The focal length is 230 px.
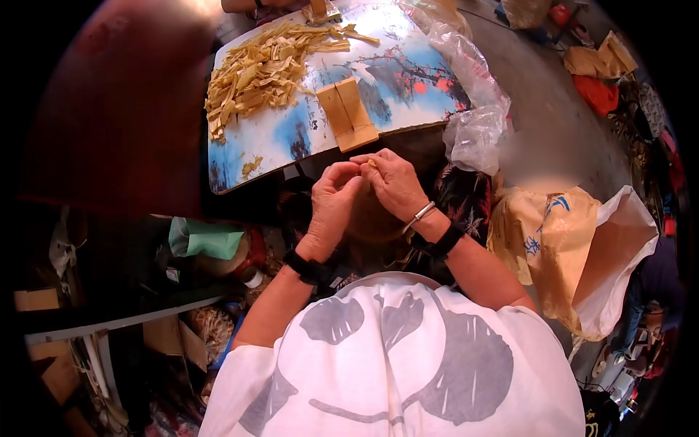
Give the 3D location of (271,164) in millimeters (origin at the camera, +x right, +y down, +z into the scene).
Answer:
(-154, -145, 407)

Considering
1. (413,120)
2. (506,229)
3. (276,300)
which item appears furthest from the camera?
(506,229)

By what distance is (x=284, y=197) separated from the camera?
0.478 m

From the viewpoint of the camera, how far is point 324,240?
0.314m

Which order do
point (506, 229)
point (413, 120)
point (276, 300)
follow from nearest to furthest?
point (276, 300) < point (413, 120) < point (506, 229)

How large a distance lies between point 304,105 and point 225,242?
537 mm

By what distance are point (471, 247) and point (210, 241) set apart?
0.724 meters

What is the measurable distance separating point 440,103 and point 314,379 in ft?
1.596

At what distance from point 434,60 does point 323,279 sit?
1.703 ft

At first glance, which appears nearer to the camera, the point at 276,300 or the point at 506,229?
the point at 276,300

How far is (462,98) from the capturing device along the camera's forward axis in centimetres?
35.5

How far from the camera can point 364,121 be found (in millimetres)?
372

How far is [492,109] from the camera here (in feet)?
0.942

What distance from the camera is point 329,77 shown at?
0.394 meters

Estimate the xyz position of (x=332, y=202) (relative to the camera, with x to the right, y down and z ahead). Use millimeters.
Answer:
(-24, -51, 315)

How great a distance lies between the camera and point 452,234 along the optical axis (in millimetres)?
291

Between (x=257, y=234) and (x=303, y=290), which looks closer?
(x=303, y=290)

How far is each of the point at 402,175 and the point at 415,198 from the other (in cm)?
3.6

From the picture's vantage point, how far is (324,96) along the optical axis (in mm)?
344

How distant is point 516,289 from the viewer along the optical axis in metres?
0.252

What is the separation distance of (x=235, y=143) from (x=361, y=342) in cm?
46.6

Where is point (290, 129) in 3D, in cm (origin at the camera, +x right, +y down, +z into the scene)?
(-11.8, -21.8, 40.3)
